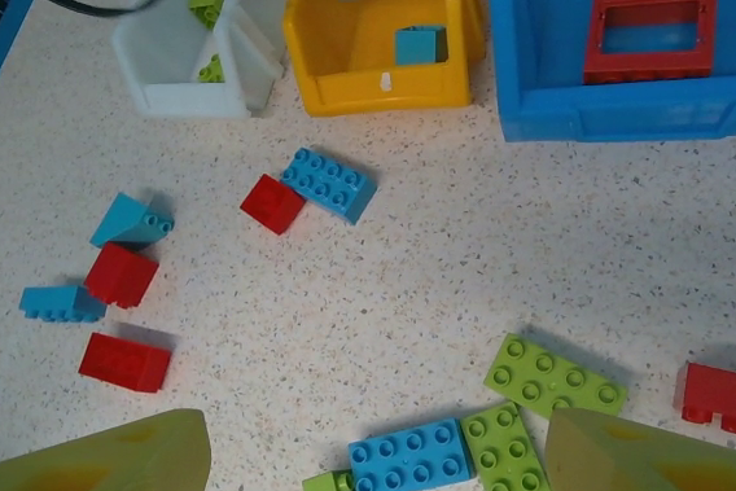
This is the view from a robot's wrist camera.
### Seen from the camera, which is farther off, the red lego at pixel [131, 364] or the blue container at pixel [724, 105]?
That's the red lego.

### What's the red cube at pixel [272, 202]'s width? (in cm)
The red cube at pixel [272, 202]: about 4 cm.

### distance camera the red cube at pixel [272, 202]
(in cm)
I'd estimate 36 cm.

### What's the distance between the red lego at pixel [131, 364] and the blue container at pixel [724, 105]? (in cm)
They're about 39 cm apart.

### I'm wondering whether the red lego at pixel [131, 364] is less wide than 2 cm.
no

